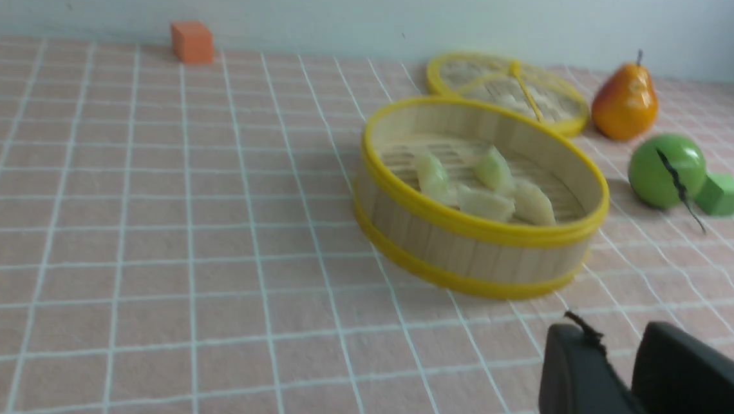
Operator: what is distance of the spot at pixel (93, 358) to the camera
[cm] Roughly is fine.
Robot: 36 cm
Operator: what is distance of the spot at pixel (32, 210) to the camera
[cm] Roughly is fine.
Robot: 45 cm
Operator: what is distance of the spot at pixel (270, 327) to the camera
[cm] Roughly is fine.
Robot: 40 cm
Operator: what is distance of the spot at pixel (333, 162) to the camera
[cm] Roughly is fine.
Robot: 60 cm
